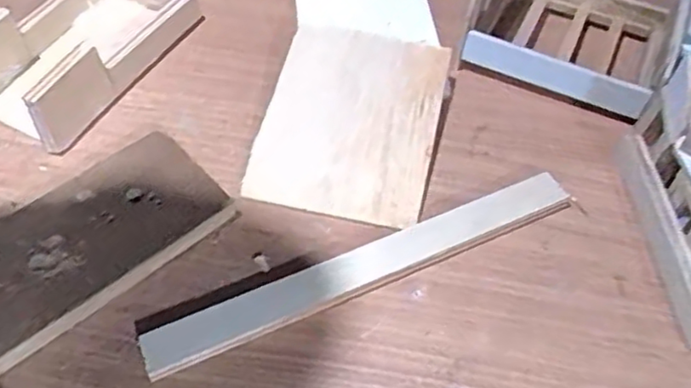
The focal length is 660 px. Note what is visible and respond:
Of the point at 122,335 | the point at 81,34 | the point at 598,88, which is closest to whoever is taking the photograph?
the point at 122,335

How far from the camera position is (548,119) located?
0.550 meters

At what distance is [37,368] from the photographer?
1.368 feet

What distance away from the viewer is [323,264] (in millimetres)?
460

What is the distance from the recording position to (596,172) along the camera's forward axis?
51.9 centimetres

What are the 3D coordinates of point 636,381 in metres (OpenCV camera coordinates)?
(0.185, 0.120, 0.423)

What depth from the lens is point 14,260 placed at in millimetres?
440

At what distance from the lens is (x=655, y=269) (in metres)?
0.469

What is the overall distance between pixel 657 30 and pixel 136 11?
47.6cm

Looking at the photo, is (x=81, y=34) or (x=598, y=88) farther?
(x=81, y=34)

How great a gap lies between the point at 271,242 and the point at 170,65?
208mm

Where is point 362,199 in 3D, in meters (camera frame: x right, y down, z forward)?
(0.012, 0.004, 0.490)

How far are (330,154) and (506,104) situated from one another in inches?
6.26

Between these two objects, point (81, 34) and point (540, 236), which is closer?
point (540, 236)

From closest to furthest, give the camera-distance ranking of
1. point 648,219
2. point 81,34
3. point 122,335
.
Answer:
point 122,335 < point 648,219 < point 81,34

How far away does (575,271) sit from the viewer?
1.554ft

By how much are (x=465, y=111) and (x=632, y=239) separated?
16.2 centimetres

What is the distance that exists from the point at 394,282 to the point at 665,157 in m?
0.222

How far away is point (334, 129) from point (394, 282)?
129 mm

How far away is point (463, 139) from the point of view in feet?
1.748

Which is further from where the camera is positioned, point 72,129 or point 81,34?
point 81,34

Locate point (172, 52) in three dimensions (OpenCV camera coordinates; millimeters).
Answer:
(-154, -126, 590)

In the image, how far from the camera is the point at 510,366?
0.427m
